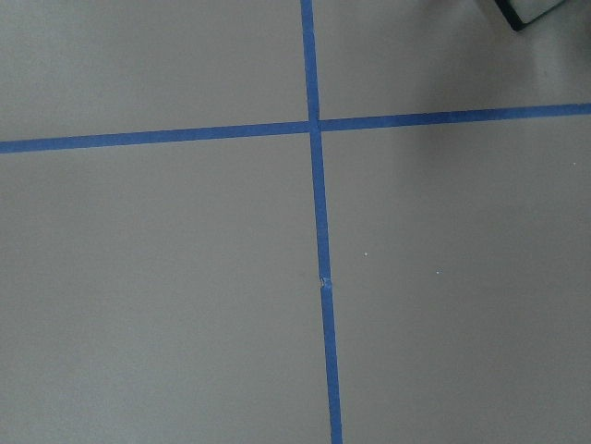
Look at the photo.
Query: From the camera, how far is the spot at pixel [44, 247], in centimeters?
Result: 36.7 cm.
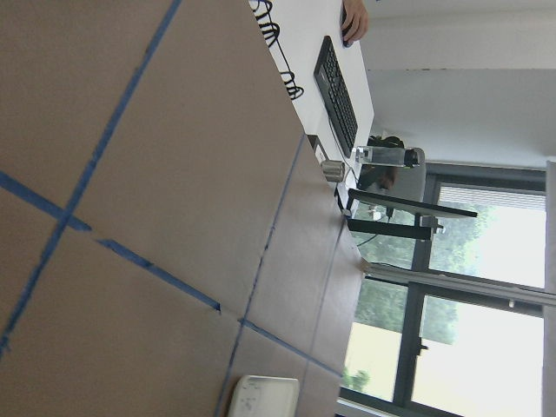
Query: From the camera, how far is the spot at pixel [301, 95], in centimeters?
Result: 93.0 cm.
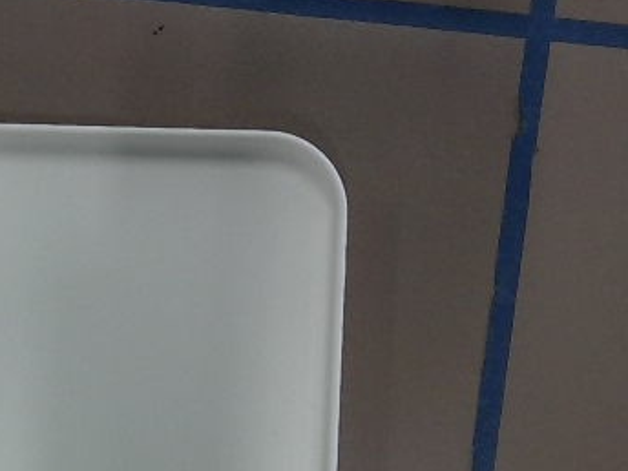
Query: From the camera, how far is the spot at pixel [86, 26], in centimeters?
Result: 36.0 cm.
